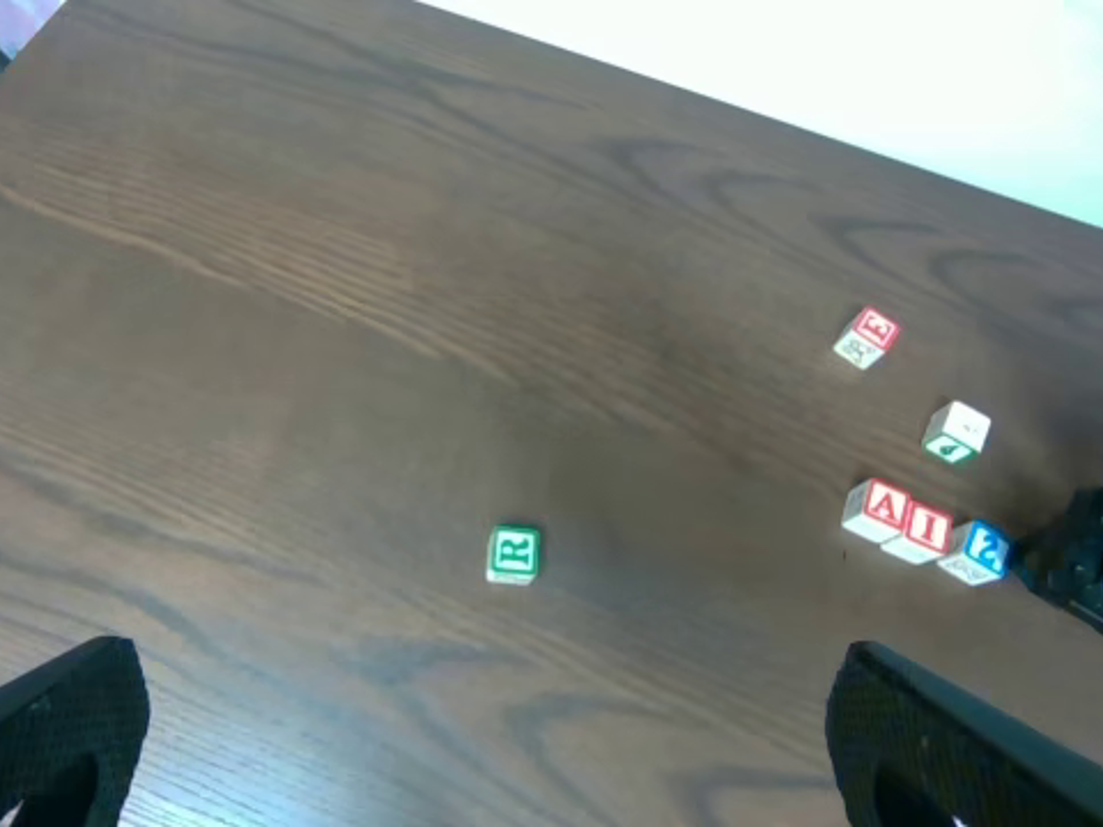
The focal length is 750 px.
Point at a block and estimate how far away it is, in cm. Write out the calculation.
Location: (876, 506)
Edge pixels: (864, 538), (887, 486)
Size in pixels = √((887 - 864)² + (538 - 486)²) = 57 px
True size ≈ 4.0 cm
Distance = focal length × true size / size in pixels = 750 × 4.0 / 57 = 52.6 cm
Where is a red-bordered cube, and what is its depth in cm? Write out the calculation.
Location: (922, 543)
Edge pixels: (909, 562), (929, 508)
Size in pixels = √((929 - 909)² + (562 - 508)²) = 58 px
True size ≈ 4.0 cm
Distance = focal length × true size / size in pixels = 750 × 4.0 / 58 = 51.7 cm
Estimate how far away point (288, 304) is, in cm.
56.6
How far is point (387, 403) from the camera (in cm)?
54.0
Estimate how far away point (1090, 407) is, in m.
0.584
